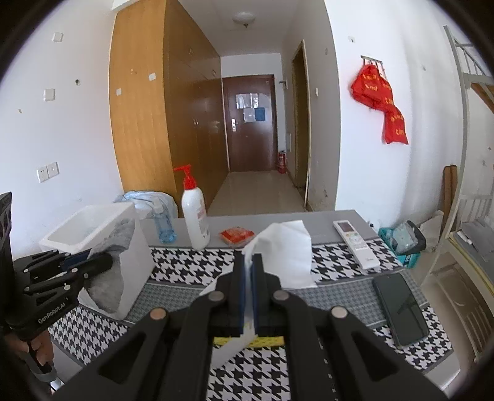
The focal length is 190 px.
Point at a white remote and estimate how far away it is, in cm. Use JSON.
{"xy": [355, 243], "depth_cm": 38.1}
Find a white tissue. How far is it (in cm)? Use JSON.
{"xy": [287, 246], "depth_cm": 12.5}
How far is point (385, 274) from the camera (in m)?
0.286
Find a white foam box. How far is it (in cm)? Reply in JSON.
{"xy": [92, 222], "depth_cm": 33.2}
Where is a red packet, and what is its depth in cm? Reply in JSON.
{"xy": [237, 236], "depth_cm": 44.2}
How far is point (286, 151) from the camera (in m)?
3.482
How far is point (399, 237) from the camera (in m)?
1.191
